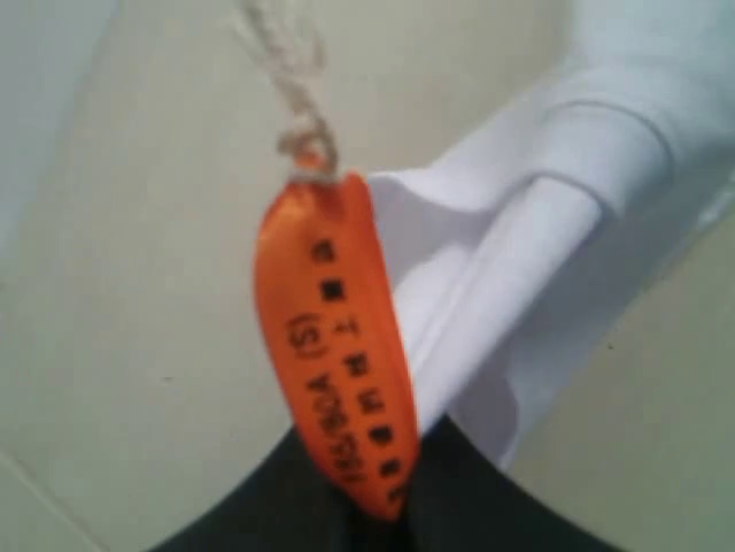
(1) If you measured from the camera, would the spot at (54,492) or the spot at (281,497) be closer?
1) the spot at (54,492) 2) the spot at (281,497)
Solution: 2) the spot at (281,497)
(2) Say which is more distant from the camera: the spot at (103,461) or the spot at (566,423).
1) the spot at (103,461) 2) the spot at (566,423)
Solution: 1) the spot at (103,461)
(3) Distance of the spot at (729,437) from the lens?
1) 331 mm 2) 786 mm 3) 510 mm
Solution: 1) 331 mm
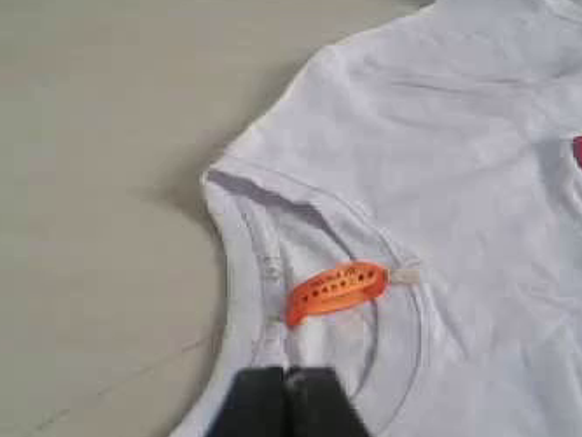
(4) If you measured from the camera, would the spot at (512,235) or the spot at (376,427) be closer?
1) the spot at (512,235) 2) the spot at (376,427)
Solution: 2) the spot at (376,427)
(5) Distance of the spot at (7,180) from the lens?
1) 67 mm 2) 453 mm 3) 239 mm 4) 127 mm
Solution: 2) 453 mm
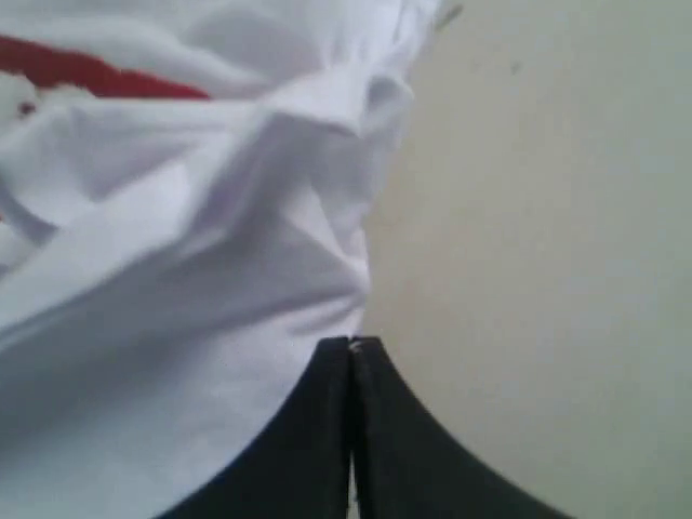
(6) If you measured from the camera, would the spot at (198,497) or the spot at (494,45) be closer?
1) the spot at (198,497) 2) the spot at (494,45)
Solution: 1) the spot at (198,497)
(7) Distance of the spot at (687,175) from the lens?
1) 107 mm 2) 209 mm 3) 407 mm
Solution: 2) 209 mm
